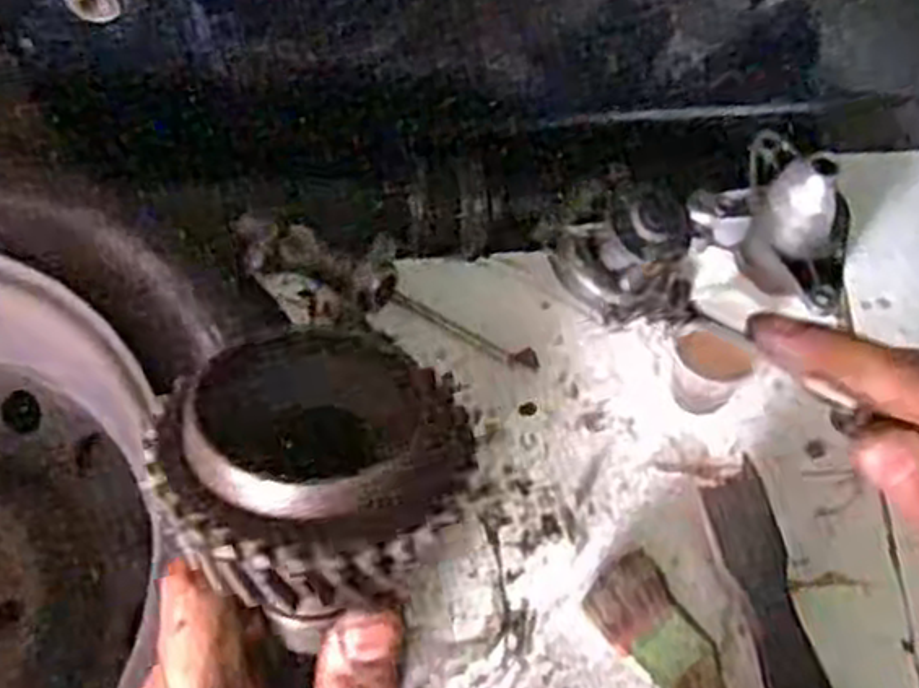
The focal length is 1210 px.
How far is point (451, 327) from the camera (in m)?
0.854
